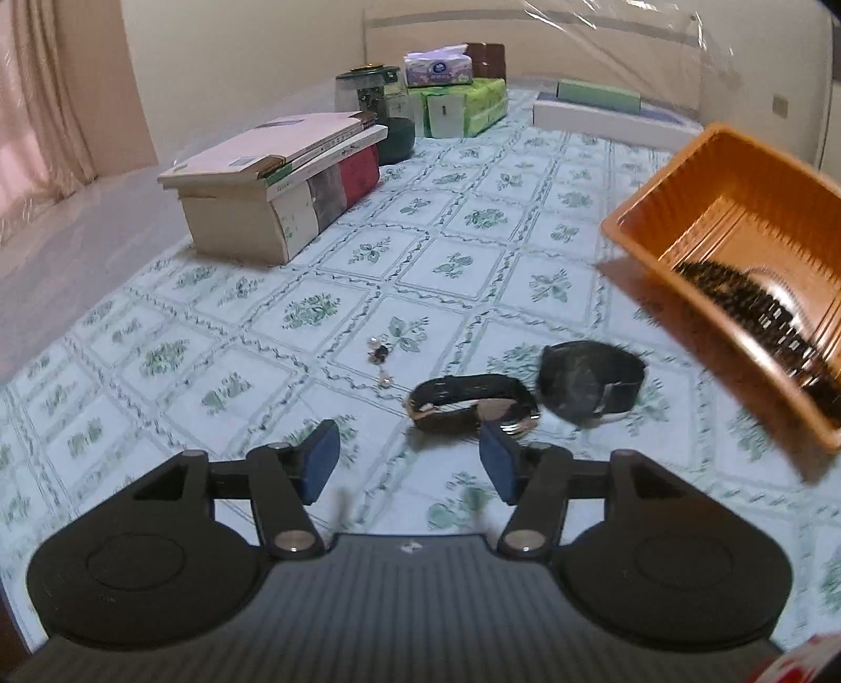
Operator: If a marble started at the orange tray at (731, 200) and rolled straight toward the left edge of the photo, would it cross the photo's centre line?
a: no
b: yes
Robot: b: yes
Operator: Would turning the camera right swing it toward or away from the orange tray at (731, 200)?
a: away from
b: toward
Robot: b: toward
